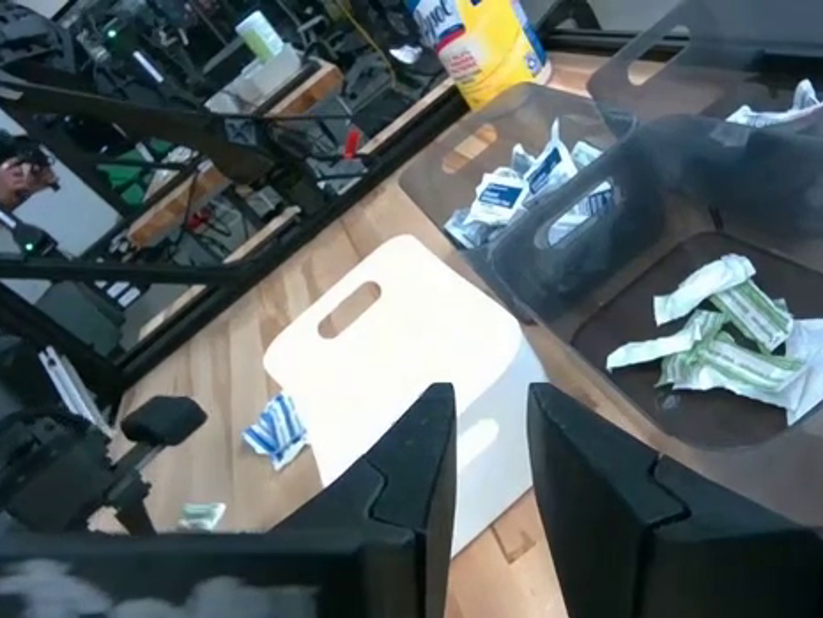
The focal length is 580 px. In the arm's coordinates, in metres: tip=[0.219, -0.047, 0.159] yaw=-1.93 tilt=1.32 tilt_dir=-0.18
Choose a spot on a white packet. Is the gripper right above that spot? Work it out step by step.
White packet: at (724, 273)
Spot straight below the gripper: below the picture
Error right in the picture ≈ 0.062 m
Error up in the picture ≈ 0.185 m
Picture right, in the arm's axes = (cos(yaw), sin(yaw)) = (cos(-1.93), sin(-1.93)) = (-0.352, -0.936)
Picture up, in the arm's axes = (-sin(yaw), cos(yaw)) = (0.936, -0.352)
Move = error right × picture right + error up × picture up = 0.062 × (-0.352, -0.936) + 0.185 × (0.936, -0.352) = (0.151, -0.123) m
Target = tip + move = (0.219, -0.047) + (0.151, -0.123) = (0.370, -0.170) m
Distance to move = √(0.151² + (-0.123)²) = 0.195 m
Lined up (within 0.02 m)? 0.195 ≥ 0.02, so no
